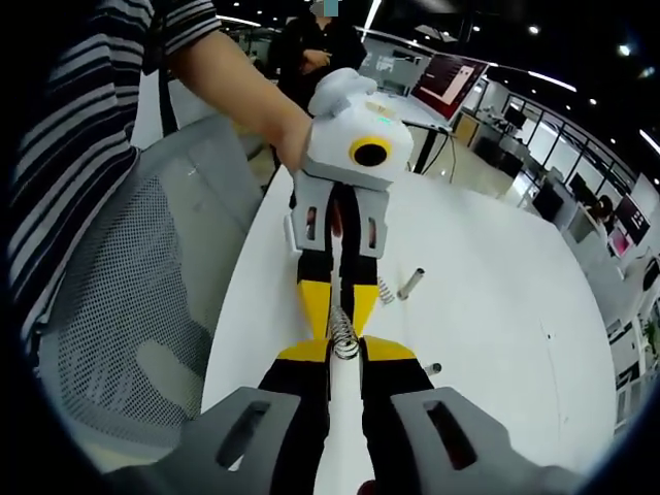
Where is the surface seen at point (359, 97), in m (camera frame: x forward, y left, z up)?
(0.122, -0.014, 0.100)

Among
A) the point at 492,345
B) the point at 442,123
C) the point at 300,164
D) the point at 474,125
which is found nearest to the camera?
the point at 300,164

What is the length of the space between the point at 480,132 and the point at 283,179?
15.972ft

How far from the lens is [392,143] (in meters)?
0.124

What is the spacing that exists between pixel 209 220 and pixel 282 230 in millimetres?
114

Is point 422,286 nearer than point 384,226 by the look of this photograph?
No

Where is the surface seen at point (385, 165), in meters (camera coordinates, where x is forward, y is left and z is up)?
(0.140, -0.032, 0.055)

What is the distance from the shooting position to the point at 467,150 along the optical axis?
385.0cm

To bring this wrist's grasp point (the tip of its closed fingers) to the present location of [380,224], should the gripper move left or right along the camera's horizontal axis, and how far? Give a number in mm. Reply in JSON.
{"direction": "right", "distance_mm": 30}

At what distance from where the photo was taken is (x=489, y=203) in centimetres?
56.1

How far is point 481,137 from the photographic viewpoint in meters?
3.473

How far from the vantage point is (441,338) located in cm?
25.1

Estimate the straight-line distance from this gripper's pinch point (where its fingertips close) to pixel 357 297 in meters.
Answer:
0.041

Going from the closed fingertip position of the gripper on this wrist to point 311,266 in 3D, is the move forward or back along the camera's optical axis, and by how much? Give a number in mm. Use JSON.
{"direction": "forward", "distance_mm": 26}

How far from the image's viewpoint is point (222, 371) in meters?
0.179

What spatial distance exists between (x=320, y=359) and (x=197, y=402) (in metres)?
0.215

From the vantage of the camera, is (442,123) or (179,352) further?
(442,123)

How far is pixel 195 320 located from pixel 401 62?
5.453 m

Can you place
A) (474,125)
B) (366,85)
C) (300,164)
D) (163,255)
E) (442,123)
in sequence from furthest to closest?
1. (474,125)
2. (442,123)
3. (163,255)
4. (300,164)
5. (366,85)

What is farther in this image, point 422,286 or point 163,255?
point 422,286

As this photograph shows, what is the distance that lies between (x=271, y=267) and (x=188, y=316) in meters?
0.131

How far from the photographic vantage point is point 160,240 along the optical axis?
7.34 inches

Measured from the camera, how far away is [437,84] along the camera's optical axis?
504 millimetres

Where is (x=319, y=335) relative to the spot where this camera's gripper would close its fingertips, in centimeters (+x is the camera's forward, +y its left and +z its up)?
(1.8, 1.7, -0.1)

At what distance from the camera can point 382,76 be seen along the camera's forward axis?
370.5 centimetres

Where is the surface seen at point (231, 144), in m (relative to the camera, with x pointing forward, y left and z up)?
(0.294, 0.171, 0.162)

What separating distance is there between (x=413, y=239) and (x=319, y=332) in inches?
11.09
